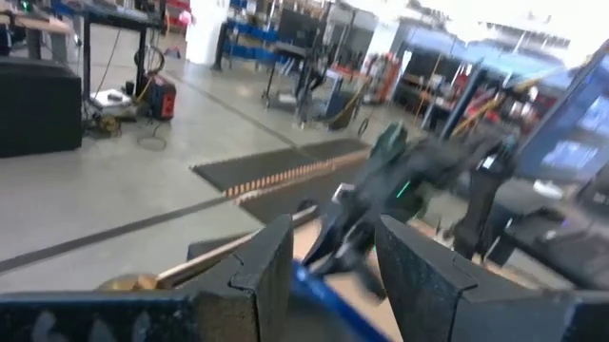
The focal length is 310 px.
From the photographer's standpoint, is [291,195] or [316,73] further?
[316,73]

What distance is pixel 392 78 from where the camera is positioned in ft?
19.89

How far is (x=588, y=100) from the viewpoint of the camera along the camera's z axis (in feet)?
3.27

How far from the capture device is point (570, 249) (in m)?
1.07

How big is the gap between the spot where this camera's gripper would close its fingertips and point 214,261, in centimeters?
58.5

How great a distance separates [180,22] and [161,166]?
14.154 feet

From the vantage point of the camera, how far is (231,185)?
2750 mm

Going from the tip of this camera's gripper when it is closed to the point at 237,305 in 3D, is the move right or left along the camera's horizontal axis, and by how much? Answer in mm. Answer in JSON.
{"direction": "left", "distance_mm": 21}

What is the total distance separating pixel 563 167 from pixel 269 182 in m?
2.26

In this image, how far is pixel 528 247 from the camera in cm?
106.8

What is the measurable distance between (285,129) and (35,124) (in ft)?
9.56

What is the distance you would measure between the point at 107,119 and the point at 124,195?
3.884 feet

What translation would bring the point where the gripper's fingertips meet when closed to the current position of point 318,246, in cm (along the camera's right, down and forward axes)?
(0.7, 9.7, 38.4)

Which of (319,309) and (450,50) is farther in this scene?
(450,50)

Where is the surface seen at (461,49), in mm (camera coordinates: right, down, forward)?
(2754, -2224, 5451)

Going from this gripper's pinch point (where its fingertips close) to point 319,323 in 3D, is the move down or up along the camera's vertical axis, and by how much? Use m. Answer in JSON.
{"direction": "down", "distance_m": 0.262}

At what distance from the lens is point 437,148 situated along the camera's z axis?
47.2cm

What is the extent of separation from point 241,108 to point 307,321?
461.5 centimetres

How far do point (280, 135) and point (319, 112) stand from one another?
1537mm

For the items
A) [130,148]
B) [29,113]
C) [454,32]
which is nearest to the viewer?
[29,113]

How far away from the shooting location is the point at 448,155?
0.47 m

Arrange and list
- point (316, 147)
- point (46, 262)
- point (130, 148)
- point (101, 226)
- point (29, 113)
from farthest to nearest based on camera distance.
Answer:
point (316, 147) → point (130, 148) → point (29, 113) → point (101, 226) → point (46, 262)

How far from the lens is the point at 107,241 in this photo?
178.6 centimetres

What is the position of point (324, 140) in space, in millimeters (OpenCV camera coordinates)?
(246, -513, 4628)

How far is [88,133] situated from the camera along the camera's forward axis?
9.310ft

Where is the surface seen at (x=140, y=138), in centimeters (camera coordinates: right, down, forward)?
(-165.4, -35.8, 303.0)

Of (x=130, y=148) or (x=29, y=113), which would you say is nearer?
(x=29, y=113)
